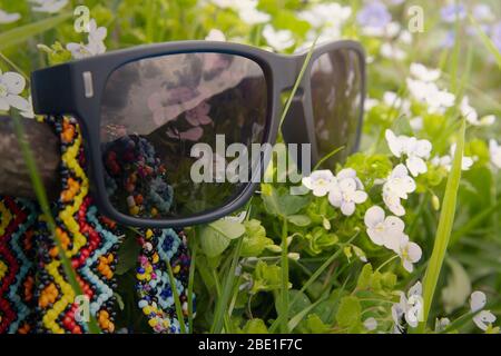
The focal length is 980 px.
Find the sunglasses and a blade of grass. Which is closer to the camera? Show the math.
Sunglasses: pixel (195, 117), depth ≈ 34.4 cm
Blade of grass: pixel (49, 213), depth ≈ 30.3 cm
Depths: 30.3 < 34.4
Answer: blade of grass
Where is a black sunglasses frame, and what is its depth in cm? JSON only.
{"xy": [95, 73], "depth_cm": 31.6}
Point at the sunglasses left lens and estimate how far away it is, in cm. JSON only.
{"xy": [178, 132], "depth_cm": 33.9}
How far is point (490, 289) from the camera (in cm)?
44.3
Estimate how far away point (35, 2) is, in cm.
39.3
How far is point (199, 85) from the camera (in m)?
0.35
